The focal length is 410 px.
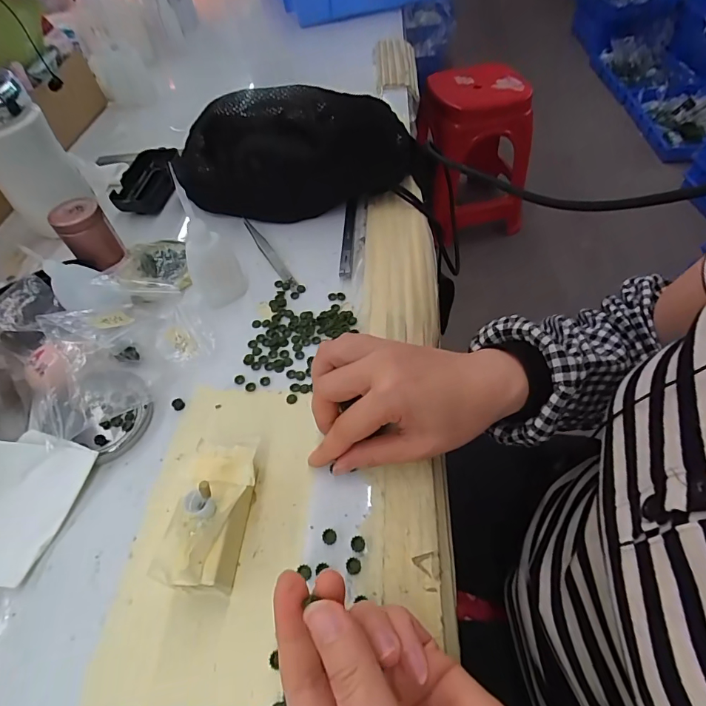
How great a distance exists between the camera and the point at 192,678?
0.735 feet

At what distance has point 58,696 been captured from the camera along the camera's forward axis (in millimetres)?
224

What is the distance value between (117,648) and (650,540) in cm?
28.5

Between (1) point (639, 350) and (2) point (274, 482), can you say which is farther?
(1) point (639, 350)

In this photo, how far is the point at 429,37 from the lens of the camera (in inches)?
90.10

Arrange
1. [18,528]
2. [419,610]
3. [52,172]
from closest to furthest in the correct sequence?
1. [419,610]
2. [18,528]
3. [52,172]

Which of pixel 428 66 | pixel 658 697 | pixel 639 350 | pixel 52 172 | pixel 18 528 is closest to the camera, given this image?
pixel 658 697

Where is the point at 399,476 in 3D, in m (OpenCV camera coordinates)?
(0.031, 0.084, 0.281)

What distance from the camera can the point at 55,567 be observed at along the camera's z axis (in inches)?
10.32

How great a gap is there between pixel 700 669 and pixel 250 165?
47.0 centimetres

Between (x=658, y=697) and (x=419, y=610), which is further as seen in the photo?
(x=419, y=610)

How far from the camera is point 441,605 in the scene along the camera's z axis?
237mm

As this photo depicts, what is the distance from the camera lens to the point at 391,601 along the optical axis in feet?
0.783

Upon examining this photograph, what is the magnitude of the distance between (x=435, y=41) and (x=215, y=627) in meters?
2.854

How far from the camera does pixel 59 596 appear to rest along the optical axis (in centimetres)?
25.3

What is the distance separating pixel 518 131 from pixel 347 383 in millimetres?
1414

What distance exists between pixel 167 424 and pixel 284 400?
90 mm

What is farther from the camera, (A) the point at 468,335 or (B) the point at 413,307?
(A) the point at 468,335

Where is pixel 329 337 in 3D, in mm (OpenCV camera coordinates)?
(-20, -14, 356)

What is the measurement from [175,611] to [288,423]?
5.22 inches

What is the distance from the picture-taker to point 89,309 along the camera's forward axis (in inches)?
13.58

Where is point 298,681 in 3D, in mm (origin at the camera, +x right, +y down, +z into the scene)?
(-22, 134, 169)

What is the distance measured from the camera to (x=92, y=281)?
0.357m
